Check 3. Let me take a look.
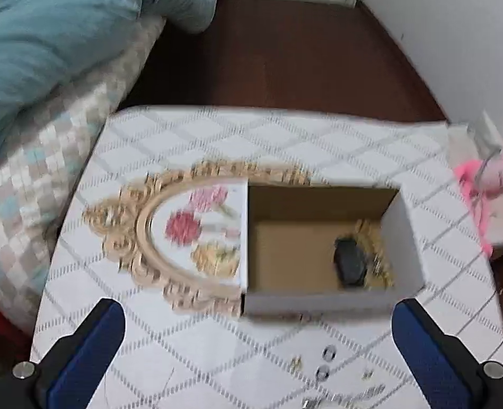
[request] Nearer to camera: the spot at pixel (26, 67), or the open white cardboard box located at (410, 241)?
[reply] The open white cardboard box located at (410, 241)
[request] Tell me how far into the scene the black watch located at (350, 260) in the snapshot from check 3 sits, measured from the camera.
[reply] Around 30.6 cm
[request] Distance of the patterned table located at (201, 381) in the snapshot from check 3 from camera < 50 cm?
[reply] Yes
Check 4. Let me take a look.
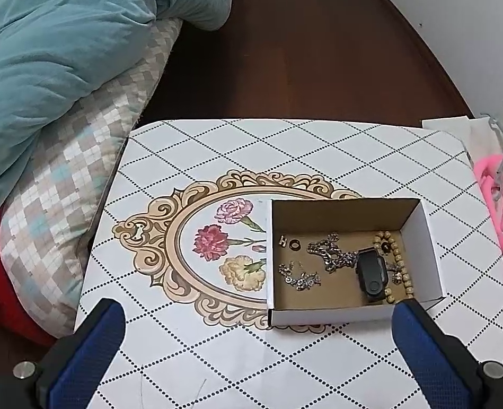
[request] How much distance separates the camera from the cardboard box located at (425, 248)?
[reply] Around 32.3 cm
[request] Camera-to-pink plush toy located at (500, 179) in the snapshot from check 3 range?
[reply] Around 71.2 cm
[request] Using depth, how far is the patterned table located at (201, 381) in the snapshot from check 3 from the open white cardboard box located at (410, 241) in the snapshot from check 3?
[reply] Around 25.8 cm
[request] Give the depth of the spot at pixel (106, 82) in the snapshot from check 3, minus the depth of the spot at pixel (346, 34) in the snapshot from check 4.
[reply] -98.0 cm
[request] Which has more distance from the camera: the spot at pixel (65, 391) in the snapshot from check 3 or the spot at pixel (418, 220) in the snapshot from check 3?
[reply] The spot at pixel (418, 220) in the snapshot from check 3
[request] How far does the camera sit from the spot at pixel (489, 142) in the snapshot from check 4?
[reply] Around 79.6 cm
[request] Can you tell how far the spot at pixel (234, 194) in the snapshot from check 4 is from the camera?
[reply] Around 43.8 cm
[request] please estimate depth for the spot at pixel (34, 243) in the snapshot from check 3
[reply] Around 36.0 cm
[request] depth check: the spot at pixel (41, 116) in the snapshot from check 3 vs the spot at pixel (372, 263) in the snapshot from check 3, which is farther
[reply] The spot at pixel (41, 116) in the snapshot from check 3
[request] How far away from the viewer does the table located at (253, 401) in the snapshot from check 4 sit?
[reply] Around 29.6 cm
